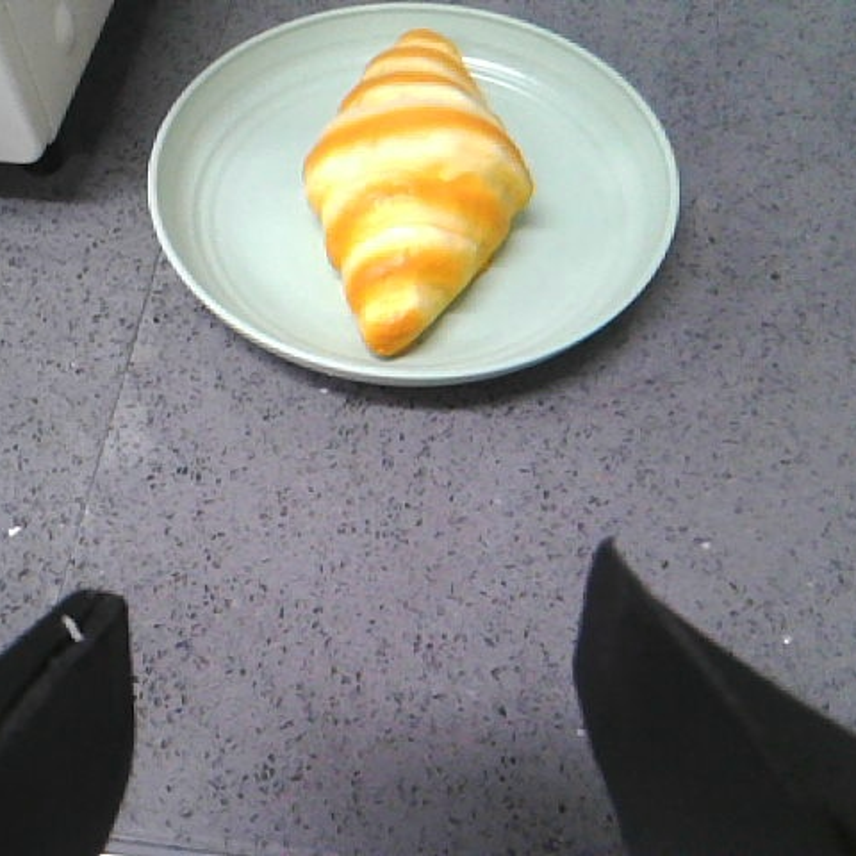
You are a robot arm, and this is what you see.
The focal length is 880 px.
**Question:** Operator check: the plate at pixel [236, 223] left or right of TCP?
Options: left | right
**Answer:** left

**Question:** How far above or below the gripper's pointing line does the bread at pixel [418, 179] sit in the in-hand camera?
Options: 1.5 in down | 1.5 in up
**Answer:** 1.5 in up

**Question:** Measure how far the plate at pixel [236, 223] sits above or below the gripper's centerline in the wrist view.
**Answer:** 0.7 in up

